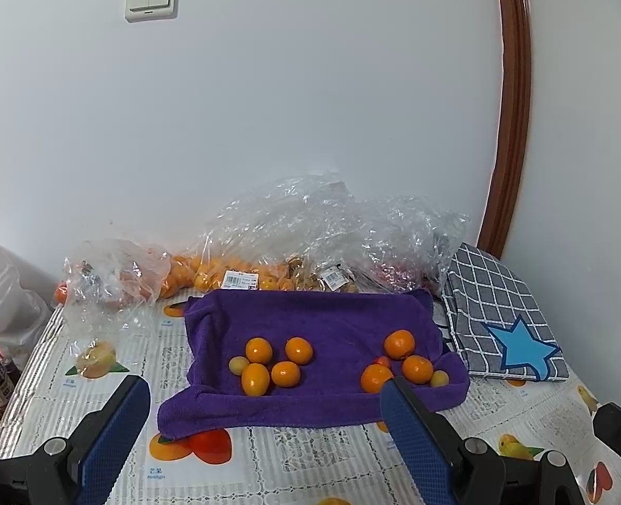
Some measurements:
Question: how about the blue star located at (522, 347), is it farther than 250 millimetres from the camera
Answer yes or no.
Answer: Yes.

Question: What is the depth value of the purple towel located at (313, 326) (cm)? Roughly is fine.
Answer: 46 centimetres, roughly.

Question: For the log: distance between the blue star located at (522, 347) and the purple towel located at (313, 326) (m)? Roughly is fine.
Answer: About 0.36 metres apart.

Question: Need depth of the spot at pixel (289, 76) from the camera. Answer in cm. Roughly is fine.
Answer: The spot at pixel (289, 76) sits about 47 centimetres away.

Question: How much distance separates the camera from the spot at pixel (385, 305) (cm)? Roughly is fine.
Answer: About 51 centimetres.

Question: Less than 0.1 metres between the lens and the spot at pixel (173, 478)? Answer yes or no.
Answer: No.

